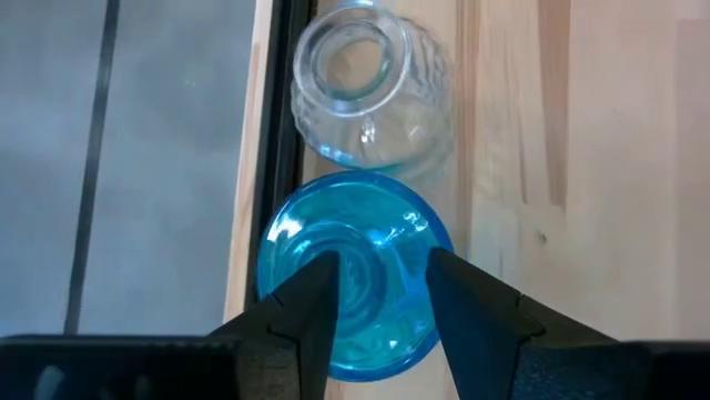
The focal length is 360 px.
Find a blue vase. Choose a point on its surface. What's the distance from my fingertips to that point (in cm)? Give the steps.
Where the fingertips would meet: at (390, 266), depth ~ 11.0 cm
Blue vase: at (355, 267), depth ~ 10.6 cm
Forward = object depth - fingertip depth = 10.6 - 11.0 = -0.4 cm
Right of the fingertips ~ -1.1 cm
Down from the fingertips ~ 0.0 cm
Distance = sqrt(forward**2 + right**2 + down**2) = sqrt((-0.4)**2 + (-1.1)**2 + 0.0**2) = 1.2 cm
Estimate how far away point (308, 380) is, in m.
0.064
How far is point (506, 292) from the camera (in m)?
0.076
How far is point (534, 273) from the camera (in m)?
0.162
